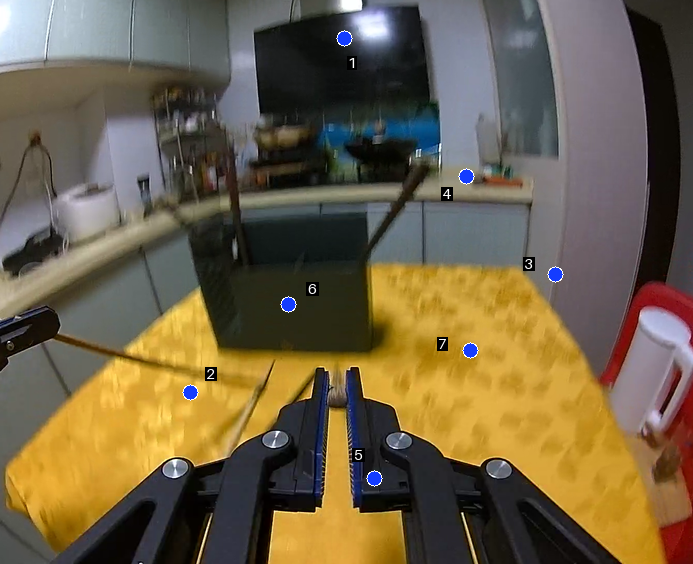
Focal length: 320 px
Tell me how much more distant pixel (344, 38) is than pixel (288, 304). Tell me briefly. Approximately 850 mm.
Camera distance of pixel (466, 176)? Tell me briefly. 1340 mm or so.
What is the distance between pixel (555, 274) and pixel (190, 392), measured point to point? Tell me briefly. Best guess: 905 mm.
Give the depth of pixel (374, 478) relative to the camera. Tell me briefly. Looks like 66 mm.
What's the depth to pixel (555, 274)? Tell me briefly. 769 mm.
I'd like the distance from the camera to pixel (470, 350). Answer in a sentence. It's about 366 mm away.
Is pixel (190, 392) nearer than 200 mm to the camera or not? nope
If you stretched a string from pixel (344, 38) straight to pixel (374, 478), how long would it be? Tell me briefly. Approximately 1671 mm.
